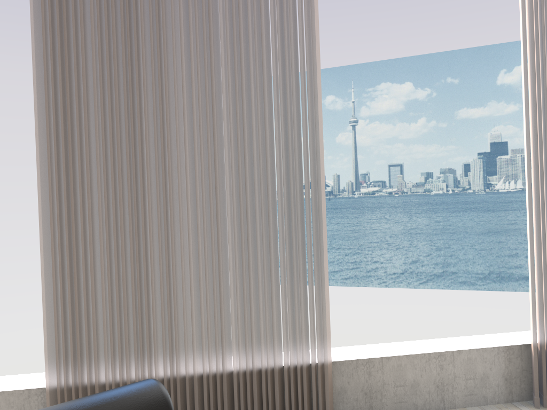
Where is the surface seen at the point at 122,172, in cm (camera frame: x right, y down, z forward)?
(-59, -13, 183)

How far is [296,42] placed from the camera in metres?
1.97

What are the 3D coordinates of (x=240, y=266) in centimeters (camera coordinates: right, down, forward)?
(-13, 25, 192)

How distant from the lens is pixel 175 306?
186 cm

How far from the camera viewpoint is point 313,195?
1.94 metres

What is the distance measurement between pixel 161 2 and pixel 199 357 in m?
1.42

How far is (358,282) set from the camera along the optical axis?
103 feet

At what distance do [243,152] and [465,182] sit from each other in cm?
2940

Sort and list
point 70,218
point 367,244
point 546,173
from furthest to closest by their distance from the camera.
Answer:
point 367,244 → point 546,173 → point 70,218

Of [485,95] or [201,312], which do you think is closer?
[201,312]

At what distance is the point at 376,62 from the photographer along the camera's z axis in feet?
101

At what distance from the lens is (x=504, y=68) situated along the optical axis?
27.9 m

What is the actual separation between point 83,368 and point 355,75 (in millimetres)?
31339

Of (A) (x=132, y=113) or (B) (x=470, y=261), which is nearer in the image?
(A) (x=132, y=113)

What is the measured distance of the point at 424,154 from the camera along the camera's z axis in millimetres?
29679

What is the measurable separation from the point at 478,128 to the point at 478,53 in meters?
4.51

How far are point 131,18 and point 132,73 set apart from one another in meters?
0.22

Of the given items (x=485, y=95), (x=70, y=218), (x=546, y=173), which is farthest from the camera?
(x=485, y=95)

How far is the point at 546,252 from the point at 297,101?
132 centimetres

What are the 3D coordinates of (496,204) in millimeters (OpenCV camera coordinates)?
(13291, -48, 28231)

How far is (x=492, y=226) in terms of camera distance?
28321 mm

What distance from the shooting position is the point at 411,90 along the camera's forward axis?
29890mm

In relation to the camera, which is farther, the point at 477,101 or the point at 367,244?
the point at 367,244
